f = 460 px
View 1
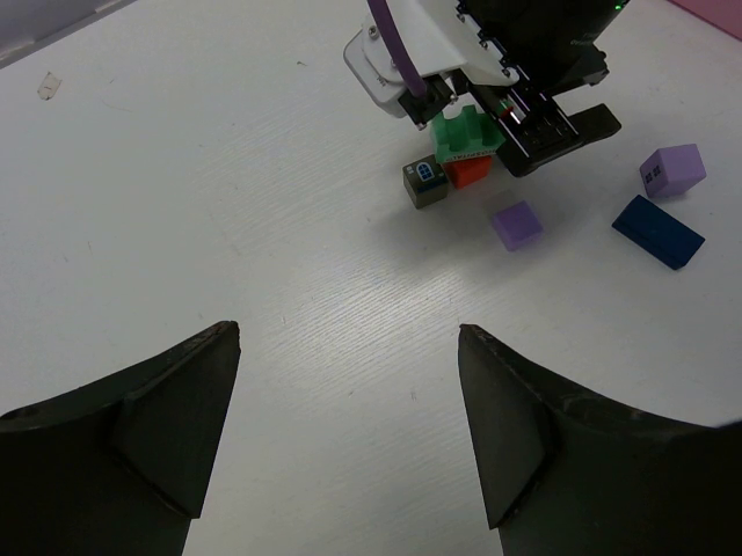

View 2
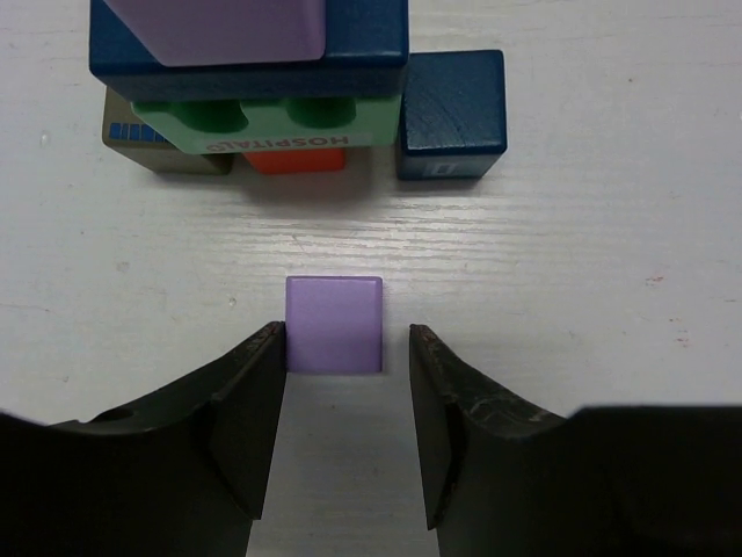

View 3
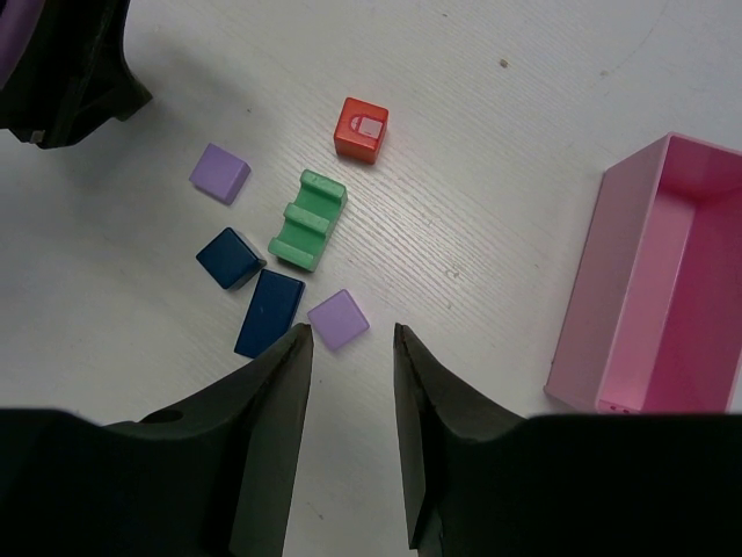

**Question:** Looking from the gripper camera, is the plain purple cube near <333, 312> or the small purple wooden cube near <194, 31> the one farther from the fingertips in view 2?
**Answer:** small purple wooden cube

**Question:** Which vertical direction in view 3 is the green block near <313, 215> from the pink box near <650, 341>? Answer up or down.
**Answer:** up

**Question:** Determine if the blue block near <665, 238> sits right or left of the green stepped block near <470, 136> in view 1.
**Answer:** right

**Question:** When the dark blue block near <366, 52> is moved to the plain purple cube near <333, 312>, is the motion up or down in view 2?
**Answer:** down

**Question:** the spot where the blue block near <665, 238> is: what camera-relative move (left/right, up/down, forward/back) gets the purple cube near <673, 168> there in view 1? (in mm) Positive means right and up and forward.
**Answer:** -4, -53, +4

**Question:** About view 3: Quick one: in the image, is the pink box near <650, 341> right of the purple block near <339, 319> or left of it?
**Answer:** right

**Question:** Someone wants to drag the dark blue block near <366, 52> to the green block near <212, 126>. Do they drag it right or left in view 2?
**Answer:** left

